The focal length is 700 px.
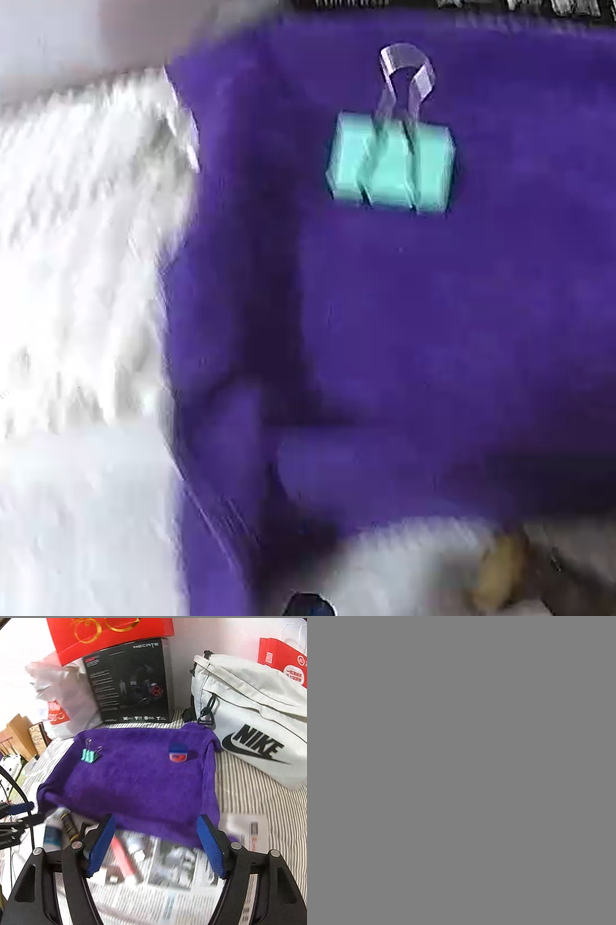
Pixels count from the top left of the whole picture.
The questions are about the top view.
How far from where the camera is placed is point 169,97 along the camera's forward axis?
0.32 m

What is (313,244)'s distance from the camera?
24.3cm

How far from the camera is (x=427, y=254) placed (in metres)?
0.24

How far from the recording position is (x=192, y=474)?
0.463 feet

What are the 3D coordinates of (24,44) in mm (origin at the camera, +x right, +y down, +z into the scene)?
(-135, -123, 285)

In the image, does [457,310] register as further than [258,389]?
Yes

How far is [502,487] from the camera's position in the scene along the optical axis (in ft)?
0.52

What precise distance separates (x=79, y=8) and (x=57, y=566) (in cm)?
22.6

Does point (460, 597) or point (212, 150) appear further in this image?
point (212, 150)

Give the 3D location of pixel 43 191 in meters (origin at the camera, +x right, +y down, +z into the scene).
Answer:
(-0.117, -0.053, 0.285)

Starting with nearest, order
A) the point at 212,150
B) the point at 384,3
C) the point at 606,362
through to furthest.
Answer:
1. the point at 606,362
2. the point at 212,150
3. the point at 384,3

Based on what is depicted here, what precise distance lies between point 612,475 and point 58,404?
0.17 meters

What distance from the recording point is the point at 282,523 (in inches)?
5.97

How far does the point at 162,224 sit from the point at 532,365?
0.15m

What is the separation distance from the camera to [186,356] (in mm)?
172

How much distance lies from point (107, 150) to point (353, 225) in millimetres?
127

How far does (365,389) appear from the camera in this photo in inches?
8.00
